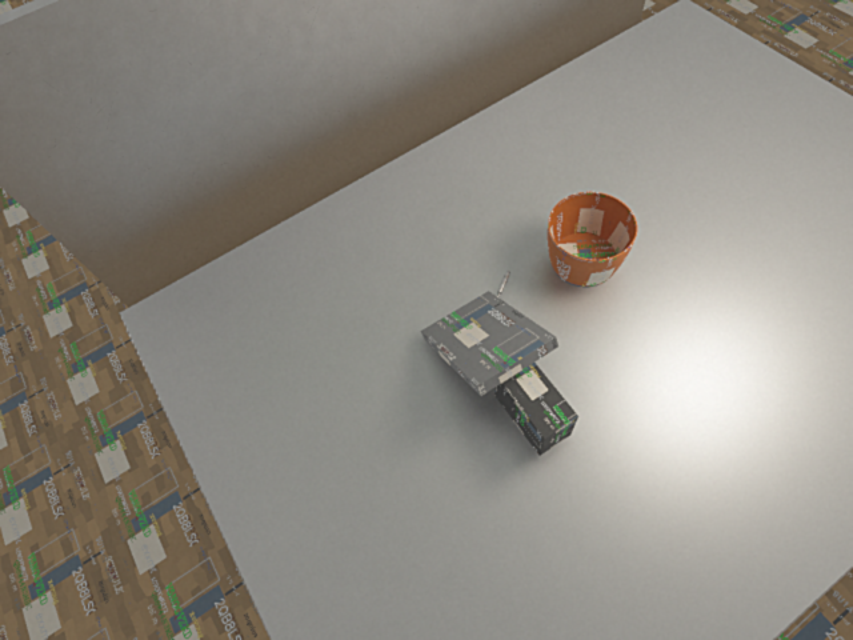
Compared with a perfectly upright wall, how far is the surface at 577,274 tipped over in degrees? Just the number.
9
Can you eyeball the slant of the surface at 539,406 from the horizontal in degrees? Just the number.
0
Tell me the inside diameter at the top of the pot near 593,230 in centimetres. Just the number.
11.1
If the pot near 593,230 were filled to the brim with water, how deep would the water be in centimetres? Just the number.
7.6
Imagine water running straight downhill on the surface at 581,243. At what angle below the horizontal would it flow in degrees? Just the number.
0
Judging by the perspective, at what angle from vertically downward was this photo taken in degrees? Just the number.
30
